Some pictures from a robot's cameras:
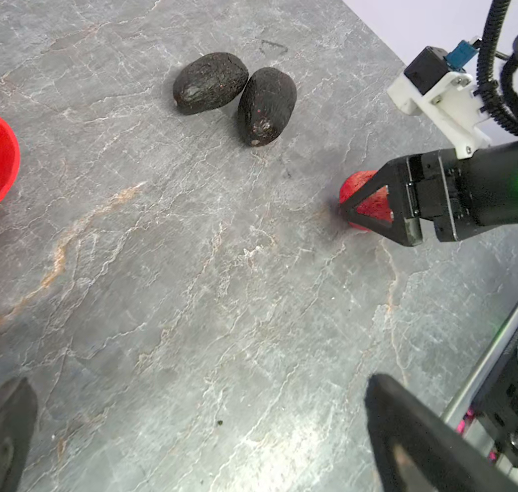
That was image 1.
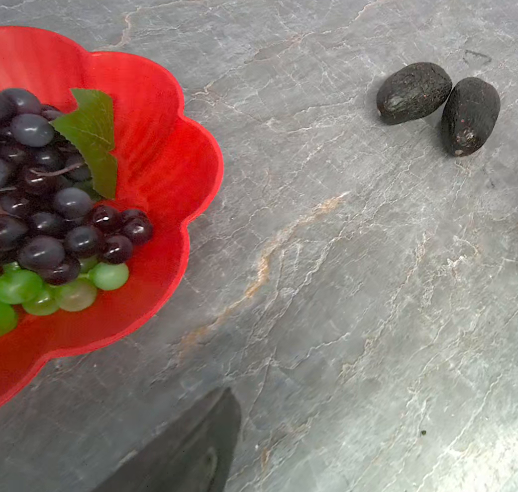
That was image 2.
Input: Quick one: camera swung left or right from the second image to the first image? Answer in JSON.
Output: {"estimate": "right"}
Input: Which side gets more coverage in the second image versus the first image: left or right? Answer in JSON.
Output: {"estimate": "left"}
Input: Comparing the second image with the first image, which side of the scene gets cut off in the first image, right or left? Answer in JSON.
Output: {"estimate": "left"}
